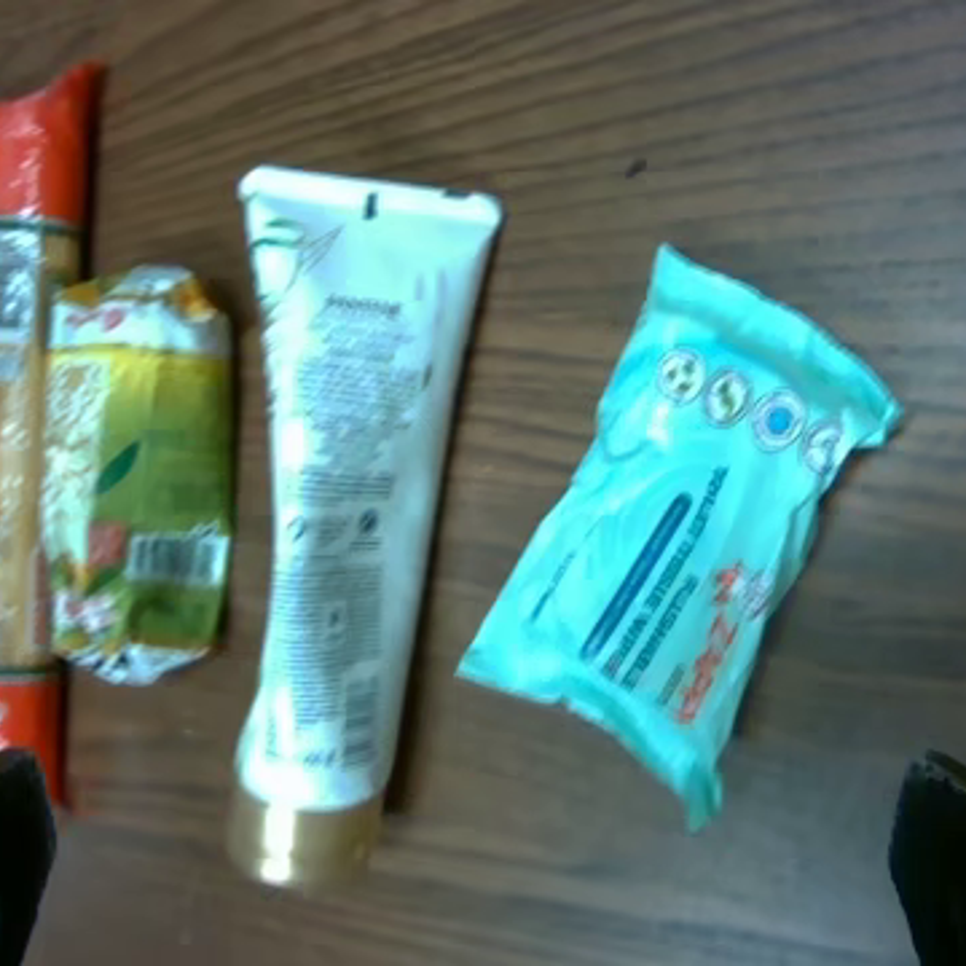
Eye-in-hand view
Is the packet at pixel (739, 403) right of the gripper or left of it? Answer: Right.
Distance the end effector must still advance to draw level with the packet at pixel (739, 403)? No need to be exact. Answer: 5 inches.
